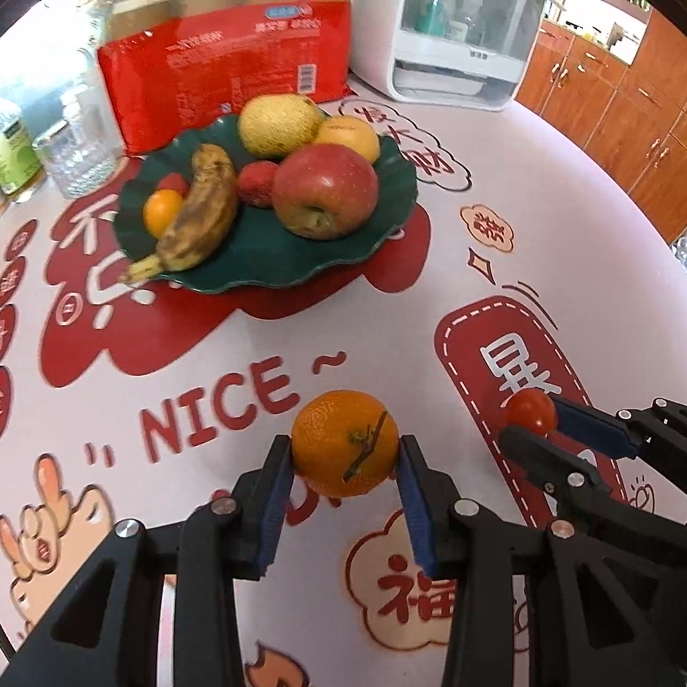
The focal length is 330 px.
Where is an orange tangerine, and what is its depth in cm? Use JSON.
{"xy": [345, 450], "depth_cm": 9.8}
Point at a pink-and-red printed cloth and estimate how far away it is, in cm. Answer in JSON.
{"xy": [245, 396], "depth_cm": 17.2}
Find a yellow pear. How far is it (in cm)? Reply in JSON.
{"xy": [280, 125], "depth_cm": 20.3}
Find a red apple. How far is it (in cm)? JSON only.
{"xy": [324, 189], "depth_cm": 16.5}
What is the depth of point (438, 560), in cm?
6.4
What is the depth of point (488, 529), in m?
0.066
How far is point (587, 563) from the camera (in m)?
0.048
